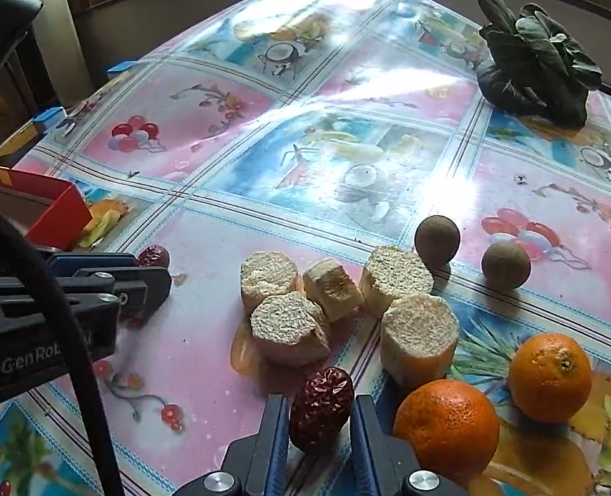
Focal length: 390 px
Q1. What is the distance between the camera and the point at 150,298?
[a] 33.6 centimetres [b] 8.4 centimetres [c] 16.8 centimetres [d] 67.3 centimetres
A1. c

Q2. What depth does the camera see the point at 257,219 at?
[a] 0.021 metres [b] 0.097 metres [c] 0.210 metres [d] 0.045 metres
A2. c

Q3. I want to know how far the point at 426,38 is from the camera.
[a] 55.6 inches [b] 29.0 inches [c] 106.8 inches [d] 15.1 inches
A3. d

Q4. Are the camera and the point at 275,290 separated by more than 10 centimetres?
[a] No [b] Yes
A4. b

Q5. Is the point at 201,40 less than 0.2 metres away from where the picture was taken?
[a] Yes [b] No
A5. b

